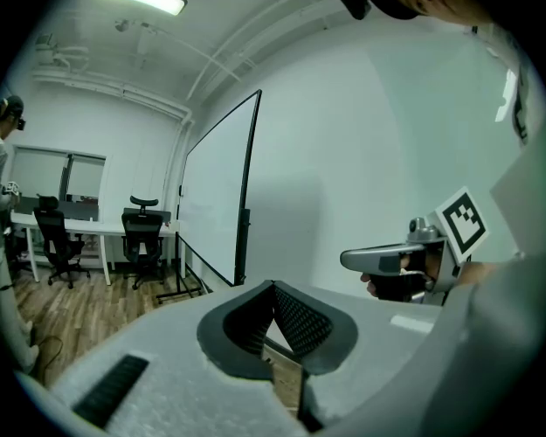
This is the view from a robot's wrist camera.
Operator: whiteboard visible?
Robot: Yes.
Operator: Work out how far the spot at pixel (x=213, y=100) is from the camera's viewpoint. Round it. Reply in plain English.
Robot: I'd estimate 219 cm.
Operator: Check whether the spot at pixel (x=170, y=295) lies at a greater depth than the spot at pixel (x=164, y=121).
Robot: No.
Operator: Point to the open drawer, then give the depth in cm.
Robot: I'd need a view that shows the open drawer, and this one doesn't.
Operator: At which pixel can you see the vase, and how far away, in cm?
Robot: This photo doesn't show any vase.
